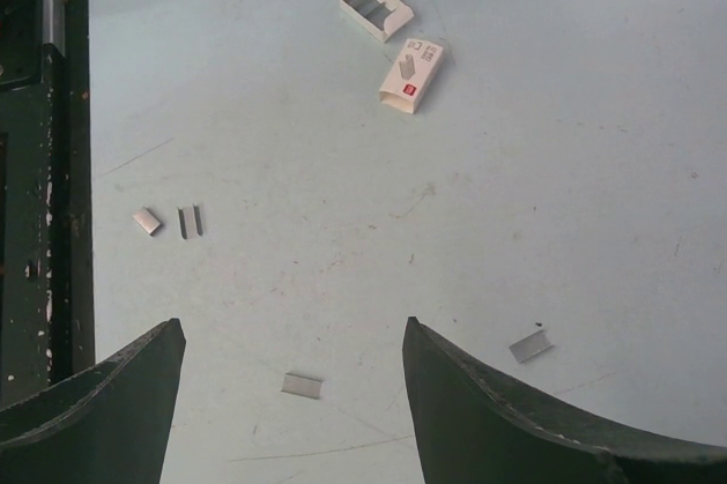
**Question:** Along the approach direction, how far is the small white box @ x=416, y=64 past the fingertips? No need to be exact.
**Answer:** 29 centimeters

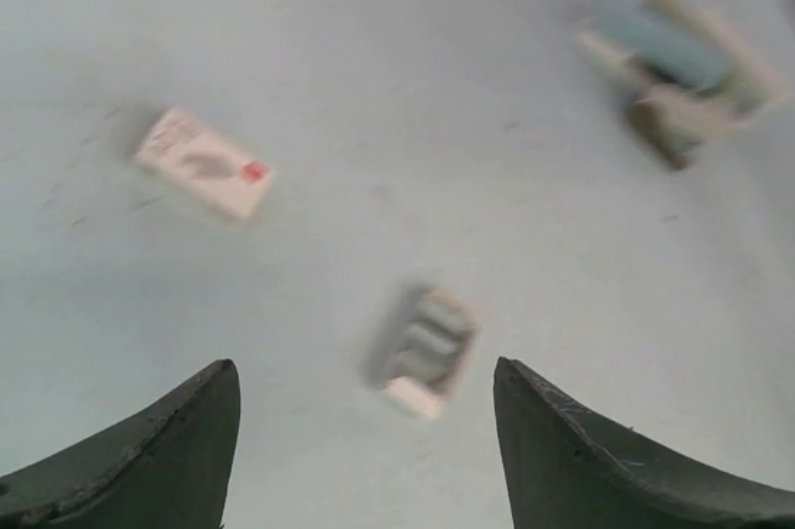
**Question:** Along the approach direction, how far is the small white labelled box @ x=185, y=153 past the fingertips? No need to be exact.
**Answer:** 14 centimeters

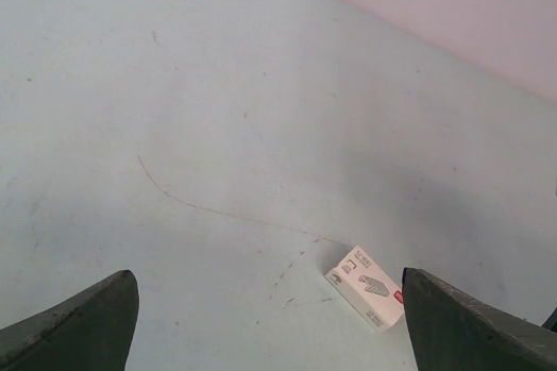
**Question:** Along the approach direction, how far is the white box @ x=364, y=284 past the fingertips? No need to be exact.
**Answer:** 8 centimeters

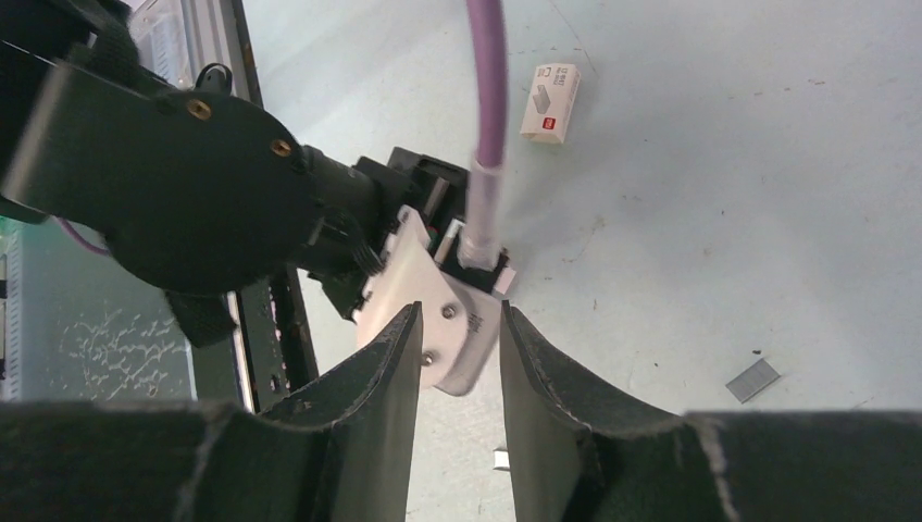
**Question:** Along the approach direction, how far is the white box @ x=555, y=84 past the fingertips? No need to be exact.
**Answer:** 23 centimeters

